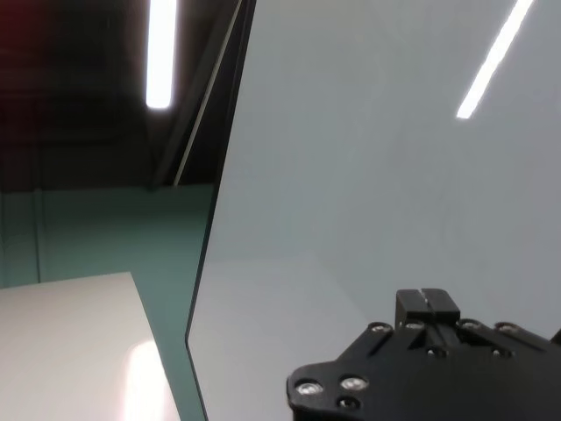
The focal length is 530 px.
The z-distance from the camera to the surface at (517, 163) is 10 in.
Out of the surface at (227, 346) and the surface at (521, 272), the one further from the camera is the surface at (227, 346).
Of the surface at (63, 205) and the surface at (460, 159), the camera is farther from the surface at (63, 205).
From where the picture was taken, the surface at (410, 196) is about 14 in away.
